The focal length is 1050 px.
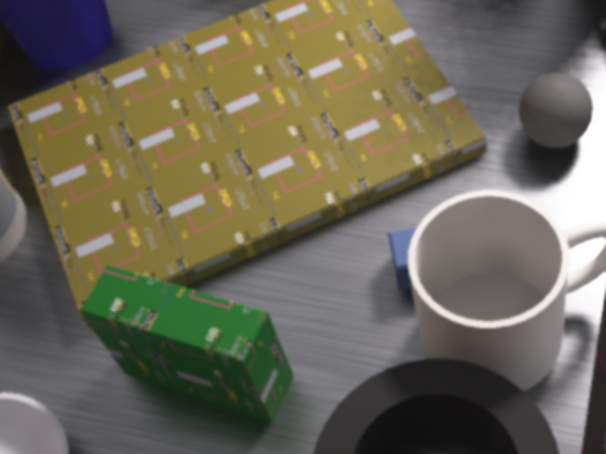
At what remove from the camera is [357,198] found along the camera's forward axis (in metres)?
0.593

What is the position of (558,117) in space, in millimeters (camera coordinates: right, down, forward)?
(142, -61, 569)

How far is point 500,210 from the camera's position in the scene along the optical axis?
1.664 ft

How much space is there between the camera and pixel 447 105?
0.614 m

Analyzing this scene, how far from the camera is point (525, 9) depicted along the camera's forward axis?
26.18 inches

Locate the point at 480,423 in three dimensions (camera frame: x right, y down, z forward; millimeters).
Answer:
(84, 93, 490)

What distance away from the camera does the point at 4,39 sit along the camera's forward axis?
72.0cm

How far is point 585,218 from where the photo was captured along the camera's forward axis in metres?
0.572

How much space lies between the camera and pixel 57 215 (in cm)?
61.7

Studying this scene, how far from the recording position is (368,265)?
57.9 cm
